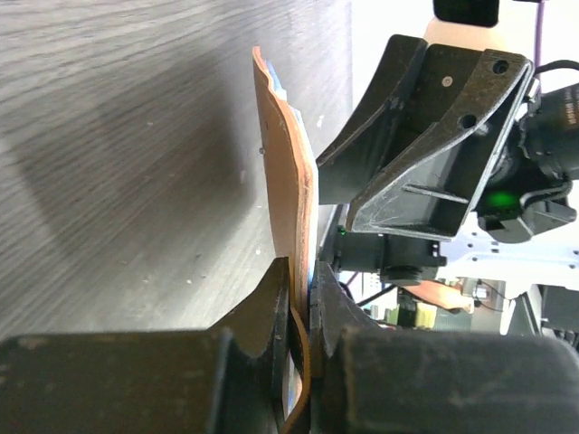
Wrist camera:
The image puts the point at (x=317, y=60) at a depth of 419 millimetres.
Looking at the point at (x=444, y=168) and the point at (x=305, y=241), what sits nearer the lens is the point at (x=305, y=241).
The distance from the camera to the point at (x=528, y=342) is 33 millimetres.
The point at (x=114, y=291) lies at roughly 144 millimetres from the camera.
Subtracting the depth of the point at (x=88, y=34) from that of the point at (x=308, y=104) gives 273 millimetres.
Going straight from the point at (x=88, y=34) to the point at (x=114, y=291) covers 87 millimetres.
